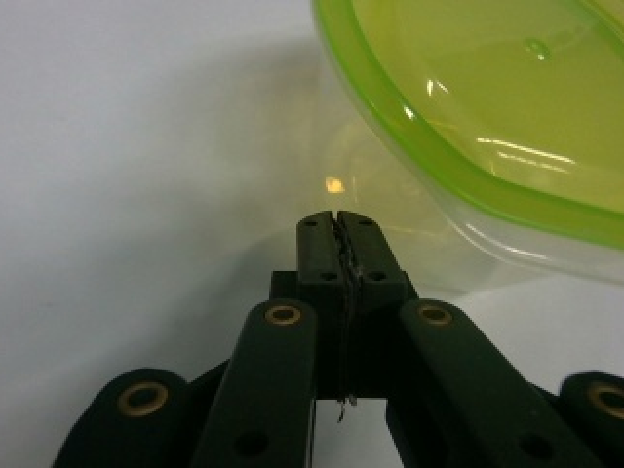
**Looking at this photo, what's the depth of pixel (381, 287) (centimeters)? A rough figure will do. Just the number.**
8

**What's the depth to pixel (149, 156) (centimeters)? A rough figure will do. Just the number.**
14

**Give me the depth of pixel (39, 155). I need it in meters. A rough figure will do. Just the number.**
0.13

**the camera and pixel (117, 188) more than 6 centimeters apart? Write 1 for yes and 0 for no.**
1

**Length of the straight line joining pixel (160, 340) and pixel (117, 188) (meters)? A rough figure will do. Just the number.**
0.05

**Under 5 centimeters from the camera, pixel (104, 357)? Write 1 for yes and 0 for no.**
0

